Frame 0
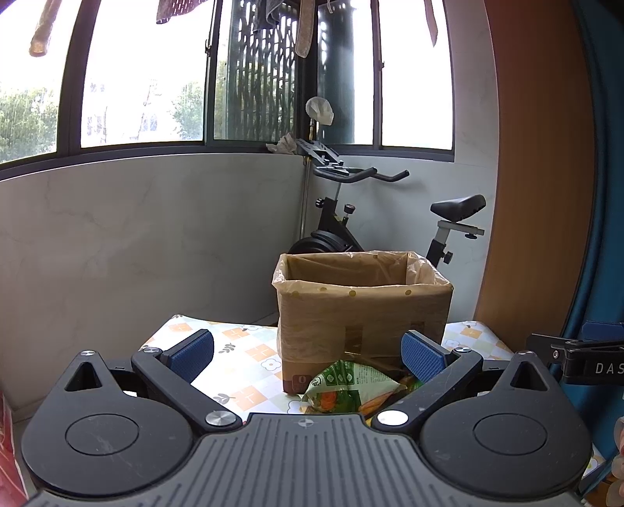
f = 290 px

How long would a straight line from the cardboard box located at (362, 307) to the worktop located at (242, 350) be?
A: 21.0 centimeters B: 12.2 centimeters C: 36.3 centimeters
C

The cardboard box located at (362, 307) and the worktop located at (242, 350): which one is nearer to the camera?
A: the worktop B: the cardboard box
B

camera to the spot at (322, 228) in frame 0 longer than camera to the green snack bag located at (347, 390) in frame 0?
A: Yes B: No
A

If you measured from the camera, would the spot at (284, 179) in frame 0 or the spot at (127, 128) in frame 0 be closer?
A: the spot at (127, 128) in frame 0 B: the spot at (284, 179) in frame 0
A

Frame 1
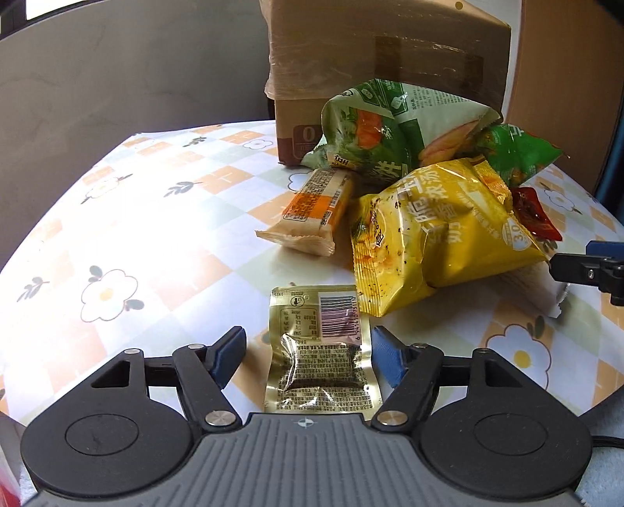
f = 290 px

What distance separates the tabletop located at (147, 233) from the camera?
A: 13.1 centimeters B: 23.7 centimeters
B

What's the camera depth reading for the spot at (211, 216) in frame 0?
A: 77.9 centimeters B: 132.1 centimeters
B

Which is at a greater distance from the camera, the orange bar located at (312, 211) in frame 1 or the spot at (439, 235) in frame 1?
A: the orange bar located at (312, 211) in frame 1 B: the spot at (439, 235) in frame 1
A

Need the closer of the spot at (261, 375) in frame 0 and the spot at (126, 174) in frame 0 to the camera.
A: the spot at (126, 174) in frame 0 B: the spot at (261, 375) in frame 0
B

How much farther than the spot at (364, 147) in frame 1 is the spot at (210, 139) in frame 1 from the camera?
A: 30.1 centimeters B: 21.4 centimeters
B

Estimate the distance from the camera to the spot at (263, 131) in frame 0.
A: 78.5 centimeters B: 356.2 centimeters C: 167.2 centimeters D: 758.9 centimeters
C

